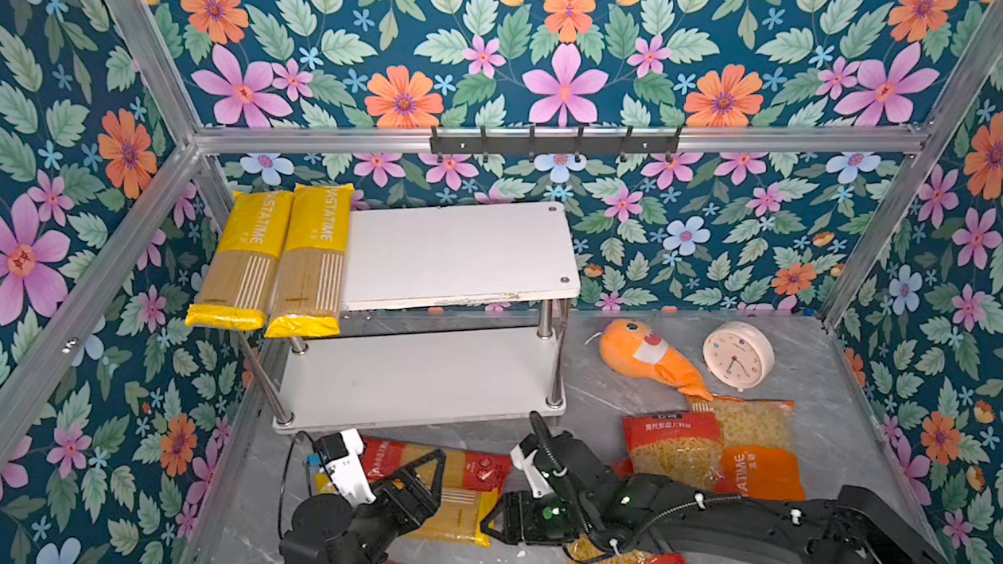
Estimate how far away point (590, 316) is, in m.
1.263
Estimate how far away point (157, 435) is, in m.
0.907
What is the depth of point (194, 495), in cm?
101.1
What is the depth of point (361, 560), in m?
0.625
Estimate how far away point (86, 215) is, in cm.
75.5
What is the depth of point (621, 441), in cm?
103.3
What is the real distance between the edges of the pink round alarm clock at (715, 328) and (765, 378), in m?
0.125
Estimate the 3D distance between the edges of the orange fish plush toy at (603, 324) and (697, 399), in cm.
21.9
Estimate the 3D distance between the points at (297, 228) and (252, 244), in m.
0.064
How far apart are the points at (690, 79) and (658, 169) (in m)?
0.160
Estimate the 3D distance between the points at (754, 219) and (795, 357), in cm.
28.8
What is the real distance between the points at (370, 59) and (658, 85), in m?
0.435
